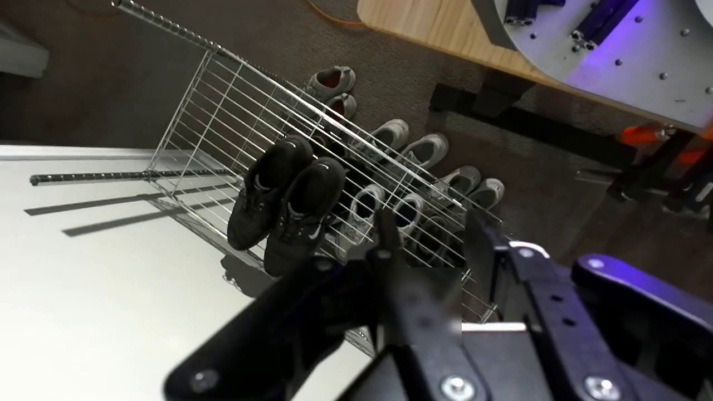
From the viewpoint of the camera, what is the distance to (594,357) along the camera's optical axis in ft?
0.247

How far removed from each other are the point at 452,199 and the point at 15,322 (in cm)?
104.1

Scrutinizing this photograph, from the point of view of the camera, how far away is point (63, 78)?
1735mm

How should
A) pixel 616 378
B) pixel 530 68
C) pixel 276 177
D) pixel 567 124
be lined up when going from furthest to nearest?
pixel 567 124 > pixel 276 177 > pixel 530 68 > pixel 616 378

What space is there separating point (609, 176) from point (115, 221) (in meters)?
0.934

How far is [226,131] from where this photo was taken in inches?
59.58

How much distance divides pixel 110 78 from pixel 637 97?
6.147ft

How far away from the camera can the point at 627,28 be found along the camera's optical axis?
36.6 centimetres

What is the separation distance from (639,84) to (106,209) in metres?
0.993

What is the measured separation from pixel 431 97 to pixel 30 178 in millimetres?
1123

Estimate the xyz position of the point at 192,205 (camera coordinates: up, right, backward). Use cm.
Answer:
(-0.9, -46.7, -114.4)

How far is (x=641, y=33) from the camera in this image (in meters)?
0.365

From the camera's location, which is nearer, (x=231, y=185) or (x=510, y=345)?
(x=510, y=345)

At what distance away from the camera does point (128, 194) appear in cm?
102.0

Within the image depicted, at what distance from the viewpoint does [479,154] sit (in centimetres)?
138.6

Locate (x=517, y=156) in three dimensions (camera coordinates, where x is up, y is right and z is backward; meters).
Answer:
(0.152, 0.524, -1.357)

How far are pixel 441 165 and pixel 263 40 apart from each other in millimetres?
806

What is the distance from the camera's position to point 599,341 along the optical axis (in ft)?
0.259

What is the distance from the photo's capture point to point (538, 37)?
385 millimetres

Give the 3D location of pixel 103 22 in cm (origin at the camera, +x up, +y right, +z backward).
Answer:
(73.0, -104.1, -166.4)

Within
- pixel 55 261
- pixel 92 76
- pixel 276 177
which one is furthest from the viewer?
pixel 92 76

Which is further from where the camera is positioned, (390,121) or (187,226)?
(390,121)

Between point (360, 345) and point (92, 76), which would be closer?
point (360, 345)
